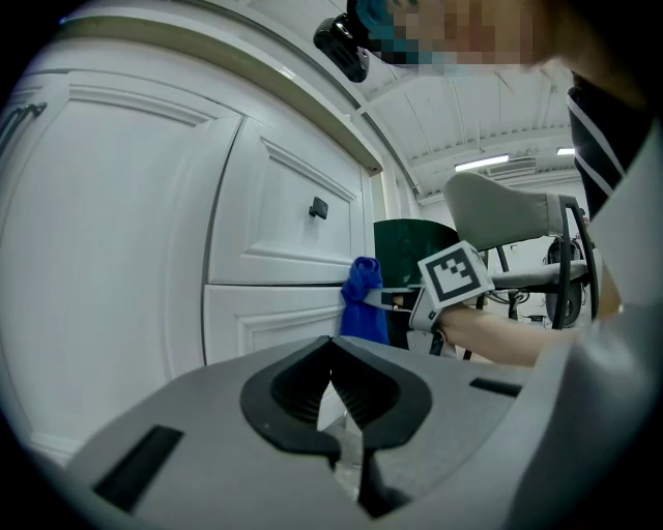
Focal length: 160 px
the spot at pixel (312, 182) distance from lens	248 mm
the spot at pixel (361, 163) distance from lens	386 mm
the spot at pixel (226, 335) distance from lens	130 mm
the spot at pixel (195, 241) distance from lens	118 mm
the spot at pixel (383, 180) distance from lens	2497 mm
